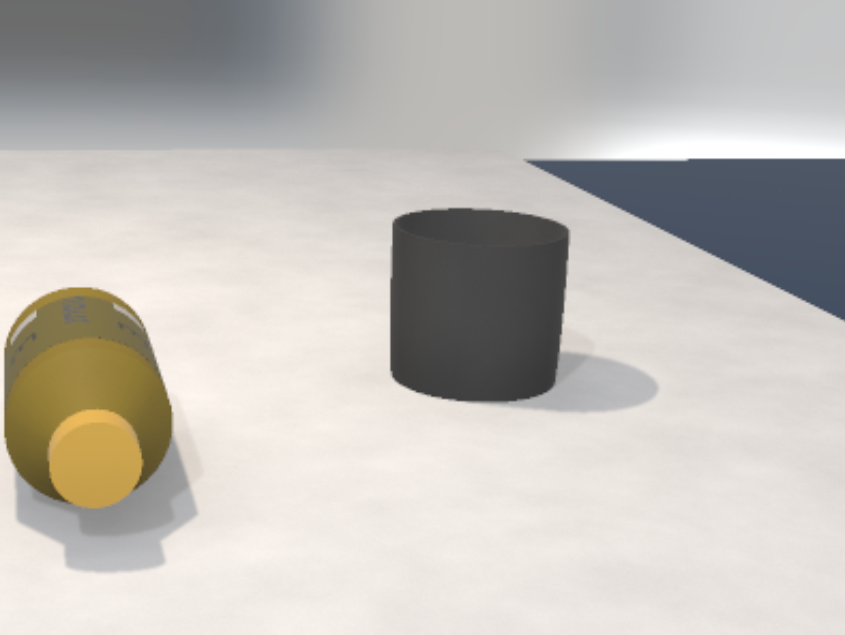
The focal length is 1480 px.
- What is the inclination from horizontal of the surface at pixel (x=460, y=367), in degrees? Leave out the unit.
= 87
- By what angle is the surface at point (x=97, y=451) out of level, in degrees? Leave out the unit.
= 90
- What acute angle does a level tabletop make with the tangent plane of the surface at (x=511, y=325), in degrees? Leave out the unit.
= 89
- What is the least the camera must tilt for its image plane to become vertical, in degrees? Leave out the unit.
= 16
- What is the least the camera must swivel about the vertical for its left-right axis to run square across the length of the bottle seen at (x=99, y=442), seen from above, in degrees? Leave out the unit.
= 16
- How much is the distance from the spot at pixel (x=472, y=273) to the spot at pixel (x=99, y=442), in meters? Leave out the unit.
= 0.209
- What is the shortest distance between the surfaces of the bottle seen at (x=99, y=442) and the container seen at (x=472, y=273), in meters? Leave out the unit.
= 0.119
